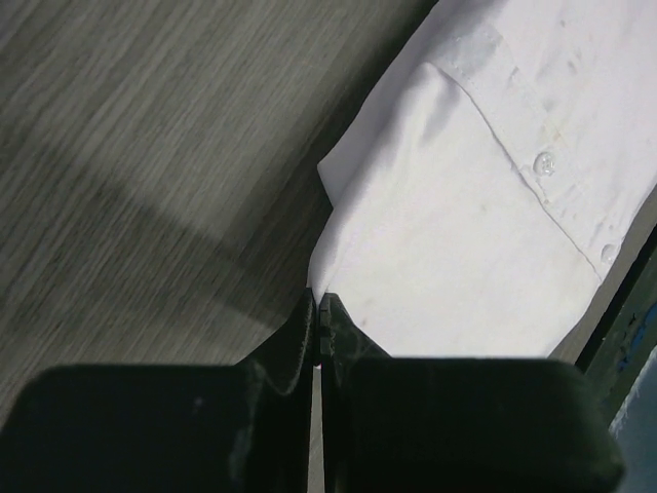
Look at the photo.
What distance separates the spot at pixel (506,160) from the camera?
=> 18.4 centimetres from the camera.
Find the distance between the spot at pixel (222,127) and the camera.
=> Close to 16.0 centimetres.
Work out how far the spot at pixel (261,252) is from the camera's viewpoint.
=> It's roughly 18.2 centimetres from the lens.
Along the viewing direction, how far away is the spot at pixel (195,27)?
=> Looks like 14.7 centimetres.
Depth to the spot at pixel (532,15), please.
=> It's 17.2 centimetres away.
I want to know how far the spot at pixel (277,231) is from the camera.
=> Maybe 18.4 centimetres.
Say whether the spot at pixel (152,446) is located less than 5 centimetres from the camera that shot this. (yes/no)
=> yes
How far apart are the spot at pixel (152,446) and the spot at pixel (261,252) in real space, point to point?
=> Close to 15.4 centimetres.
